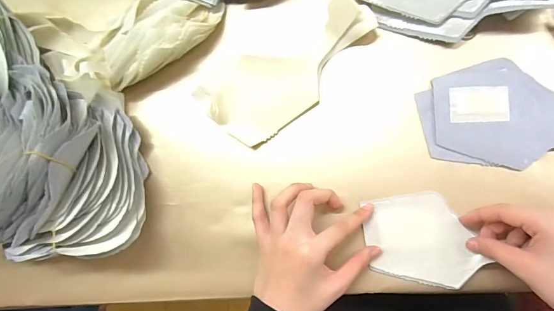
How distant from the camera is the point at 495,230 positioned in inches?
12.08

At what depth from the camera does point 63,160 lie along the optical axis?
34.7cm

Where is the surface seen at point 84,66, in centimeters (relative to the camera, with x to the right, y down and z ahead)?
(-18.4, -8.5, 38.7)

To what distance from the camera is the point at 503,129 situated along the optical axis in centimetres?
32.3

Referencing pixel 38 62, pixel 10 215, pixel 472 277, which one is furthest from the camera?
pixel 38 62

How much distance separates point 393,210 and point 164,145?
0.814 ft

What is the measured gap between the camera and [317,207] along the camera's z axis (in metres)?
0.36

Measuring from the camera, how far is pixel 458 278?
0.32m

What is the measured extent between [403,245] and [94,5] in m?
0.42

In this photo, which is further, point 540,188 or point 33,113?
point 33,113

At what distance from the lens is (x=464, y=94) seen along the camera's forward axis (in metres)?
0.33

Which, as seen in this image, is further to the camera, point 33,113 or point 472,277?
point 33,113

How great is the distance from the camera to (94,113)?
39.6 centimetres

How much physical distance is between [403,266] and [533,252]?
0.377 feet

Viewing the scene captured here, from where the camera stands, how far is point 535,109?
0.32m

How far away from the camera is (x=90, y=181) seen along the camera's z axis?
0.37 meters

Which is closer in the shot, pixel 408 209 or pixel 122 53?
pixel 408 209

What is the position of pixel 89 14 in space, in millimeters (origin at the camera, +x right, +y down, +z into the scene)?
(-200, -152, 435)

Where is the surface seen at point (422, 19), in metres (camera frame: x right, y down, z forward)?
(0.145, -0.134, 0.350)

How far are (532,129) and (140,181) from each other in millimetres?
393

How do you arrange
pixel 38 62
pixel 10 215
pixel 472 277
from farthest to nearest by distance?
pixel 38 62, pixel 10 215, pixel 472 277

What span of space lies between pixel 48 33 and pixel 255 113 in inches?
9.21

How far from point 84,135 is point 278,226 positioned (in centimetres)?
20.3
